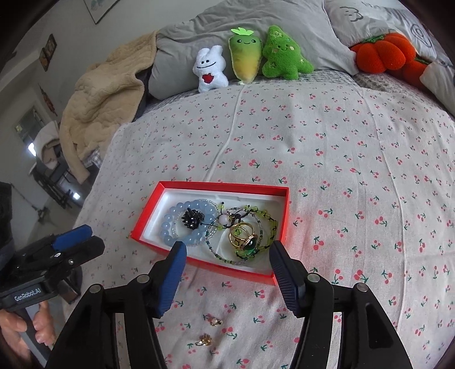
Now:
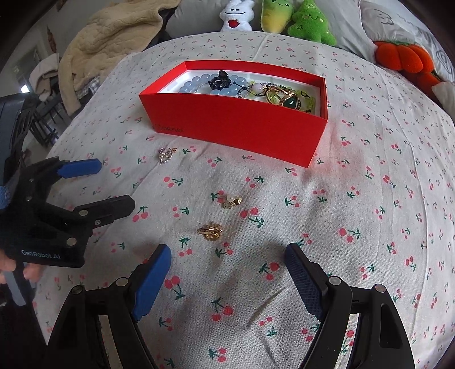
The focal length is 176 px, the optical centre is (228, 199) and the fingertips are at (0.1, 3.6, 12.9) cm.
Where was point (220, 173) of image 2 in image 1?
[206, 301]
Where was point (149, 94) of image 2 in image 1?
[137, 240]
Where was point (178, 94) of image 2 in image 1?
[158, 246]
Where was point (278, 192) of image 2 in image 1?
[248, 314]
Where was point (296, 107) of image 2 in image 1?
[256, 244]
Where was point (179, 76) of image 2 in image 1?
[159, 200]
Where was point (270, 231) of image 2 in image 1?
[242, 341]
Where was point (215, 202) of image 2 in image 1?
[206, 321]
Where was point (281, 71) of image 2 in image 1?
[246, 187]
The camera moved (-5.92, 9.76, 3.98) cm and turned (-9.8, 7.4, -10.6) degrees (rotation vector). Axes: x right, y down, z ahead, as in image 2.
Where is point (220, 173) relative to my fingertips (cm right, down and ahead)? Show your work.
In image 1: (206, 301)
Lens distortion: too large to triangulate
Depth by eye ≈ 14.8 cm
Right of the camera = (x − centre x) × depth ÷ focal length = (220 − 228) × 14.8 ÷ 176 = -0.7 cm
Down from the camera = (y − centre y) × depth ÷ focal length = (173 − 199) × 14.8 ÷ 176 = -2.2 cm
Offset = (right, down, depth) − fingertips = (-0.7, -2.2, 14.8) − (0.1, 3.6, 12.9) = (-0.8, -5.8, 1.9) cm
Between the fingers? no
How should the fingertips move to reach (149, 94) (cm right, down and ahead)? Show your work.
In image 1: (137, 240)
Lens distortion: too large to triangulate
Depth by eye ≈ 13.5 cm
Right of the camera ≈ -7.6 cm
Down from the camera ≈ -10.2 cm
Offset = (right, down, depth) − fingertips = (-7.6, -10.2, 13.5) − (0.1, 3.6, 12.9) = (-7.7, -13.8, 0.6) cm
Between the fingers? no
